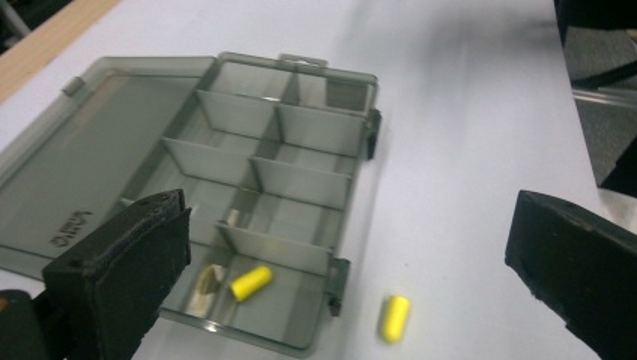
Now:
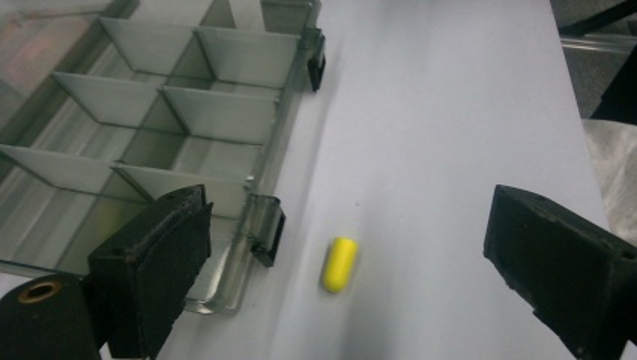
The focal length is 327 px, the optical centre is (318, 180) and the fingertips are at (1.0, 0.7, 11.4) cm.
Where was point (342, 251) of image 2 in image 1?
[396, 307]
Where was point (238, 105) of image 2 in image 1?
[317, 178]
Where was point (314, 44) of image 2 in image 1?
[374, 124]
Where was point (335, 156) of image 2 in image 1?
[388, 220]
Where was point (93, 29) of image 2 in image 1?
[190, 99]
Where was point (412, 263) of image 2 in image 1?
[454, 321]
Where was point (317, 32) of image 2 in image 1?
[377, 113]
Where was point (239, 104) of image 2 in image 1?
[318, 177]
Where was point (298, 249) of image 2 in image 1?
[357, 302]
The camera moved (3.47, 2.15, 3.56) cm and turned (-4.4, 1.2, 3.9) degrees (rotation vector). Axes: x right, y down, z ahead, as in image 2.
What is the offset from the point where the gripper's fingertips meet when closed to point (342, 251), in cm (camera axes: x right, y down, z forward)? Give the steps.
In image 1: (396, 307)
Lens distortion: small
With the camera's turn undone = (396, 307) rotated by (4.4, -1.2, -3.9) degrees = (394, 273)
Parallax in x = 394 - 342 = 52 px
Pixels from centre = 394 - 318 = 76 px
Depth = (focal length * move right - pixels from centre * move ahead) / parallax = (327 * 3.47 - 76 * 3.56) / 52 = (1134.69 - 270.56) / 52 = 864.13 / 52 = 16.6 cm
Right of the camera = (x - centre x) * depth / focal length = (342 - 318) * 16.6 / 327 = 1.2 cm
Down from the camera = (y - centre y) * depth / focal length = (251 - 180) * 16.6 / 327 = 3.6 cm
From the fingertips = (right, down, depth) - fingertips = (1.2, 3.6, 16.6) - (1.0, 0.7, 11.4) = (0.2, 2.9, 5.2) cm
Between the fingers? no
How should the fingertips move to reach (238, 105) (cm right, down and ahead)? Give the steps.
In image 1: (317, 178)
Lens distortion: small
With the camera's turn undone = (317, 178) rotated by (4.4, -1.2, -3.9) degrees = (309, 153)
Parallax in x = 309 - 238 = 71 px
Pixels from centre = 309 - 318 = -9 px
Depth = (focal length * move right - pixels from centre * move ahead) / parallax = (327 * 3.47 - (-9) * 3.56) / 71 = (1134.69 - (-32.04)) / 71 = 1166.73 / 71 = 16.4 cm
Right of the camera = (x - centre x) * depth / focal length = (238 - 318) * 16.4 / 327 = -4.0 cm
Down from the camera = (y - centre y) * depth / focal length = (105 - 180) * 16.4 / 327 = -3.8 cm
From the fingertips = (right, down, depth) - fingertips = (-4.0, -3.8, 16.4) - (1.0, 0.7, 11.4) = (-5.0, -4.5, 5.0) cm
Between the fingers? no
